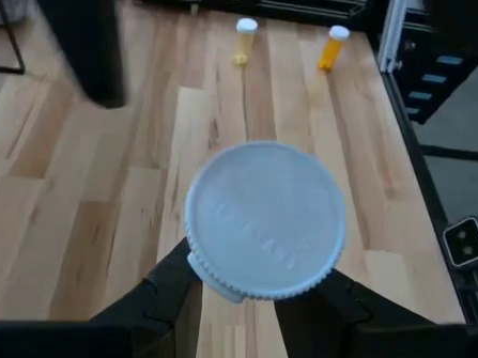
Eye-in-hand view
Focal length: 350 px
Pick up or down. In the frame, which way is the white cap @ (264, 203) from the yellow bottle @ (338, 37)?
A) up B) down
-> B
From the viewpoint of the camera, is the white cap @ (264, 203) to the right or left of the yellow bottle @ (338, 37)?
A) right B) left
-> B
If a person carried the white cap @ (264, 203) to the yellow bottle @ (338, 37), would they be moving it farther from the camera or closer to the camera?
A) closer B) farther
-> B
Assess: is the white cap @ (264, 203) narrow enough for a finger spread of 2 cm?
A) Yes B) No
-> B
